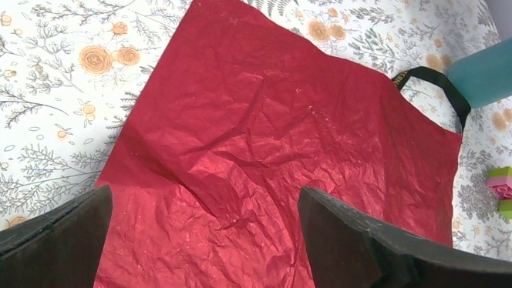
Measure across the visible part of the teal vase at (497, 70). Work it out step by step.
Physical span ≈ 8.9 cm
Edge pixels: (489, 47), (508, 96)
Apparent span = √((508 − 489)² + (96 − 47)²) = 53 px
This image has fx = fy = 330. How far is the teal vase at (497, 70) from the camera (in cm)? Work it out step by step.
Depth = focal length × physical span / apparent span = 330 × 8.9 / 53 = 55.4 cm
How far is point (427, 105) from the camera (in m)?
0.589
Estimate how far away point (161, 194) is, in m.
0.363
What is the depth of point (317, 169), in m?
0.467
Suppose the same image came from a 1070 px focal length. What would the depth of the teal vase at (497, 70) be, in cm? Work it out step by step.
Depth = focal length × physical span / apparent span = 1070 × 8.9 / 53 = 179.7 cm
